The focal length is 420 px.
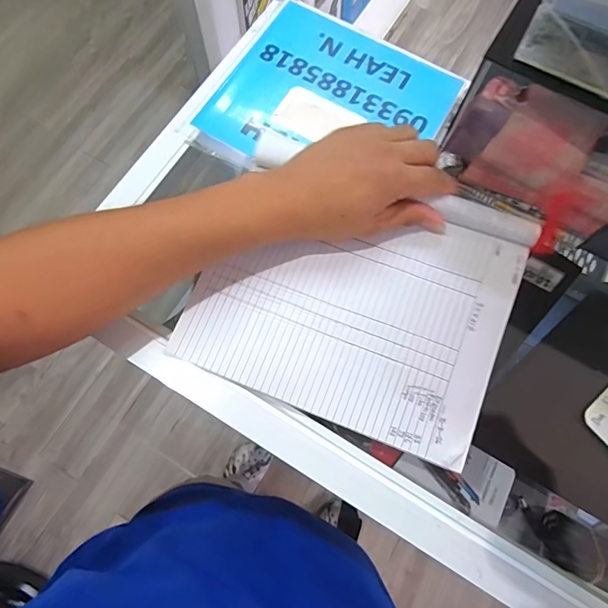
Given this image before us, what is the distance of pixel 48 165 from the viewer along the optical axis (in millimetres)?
1550

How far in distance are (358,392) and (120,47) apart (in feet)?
6.105

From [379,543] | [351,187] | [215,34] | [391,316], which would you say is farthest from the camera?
[379,543]

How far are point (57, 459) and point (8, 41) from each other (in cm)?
152.5

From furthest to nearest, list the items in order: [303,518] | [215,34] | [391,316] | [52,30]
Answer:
[52,30] > [215,34] > [303,518] > [391,316]

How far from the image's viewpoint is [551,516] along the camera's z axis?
520 millimetres

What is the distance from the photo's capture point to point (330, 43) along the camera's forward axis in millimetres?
435

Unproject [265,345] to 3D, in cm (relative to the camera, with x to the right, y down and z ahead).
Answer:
(-3.1, 3.4, 34.4)

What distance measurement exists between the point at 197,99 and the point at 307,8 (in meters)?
0.159

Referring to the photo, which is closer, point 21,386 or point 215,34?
point 215,34

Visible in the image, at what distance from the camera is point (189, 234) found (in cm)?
29.8

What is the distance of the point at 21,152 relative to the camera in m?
1.526

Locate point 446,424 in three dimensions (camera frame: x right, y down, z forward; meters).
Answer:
(0.110, 0.093, 0.326)

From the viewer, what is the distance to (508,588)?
0.296m

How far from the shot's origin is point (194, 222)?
30.0 cm

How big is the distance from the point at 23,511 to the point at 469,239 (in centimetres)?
143.0

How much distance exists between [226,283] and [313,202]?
0.102 metres

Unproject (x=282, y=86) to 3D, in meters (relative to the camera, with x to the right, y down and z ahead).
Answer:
(-0.022, -0.217, 0.420)

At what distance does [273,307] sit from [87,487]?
1.206m

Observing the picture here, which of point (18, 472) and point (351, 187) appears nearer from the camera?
point (351, 187)

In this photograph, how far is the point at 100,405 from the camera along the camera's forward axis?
4.387ft

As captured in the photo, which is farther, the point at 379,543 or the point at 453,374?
the point at 379,543

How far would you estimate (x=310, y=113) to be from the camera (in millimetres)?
415
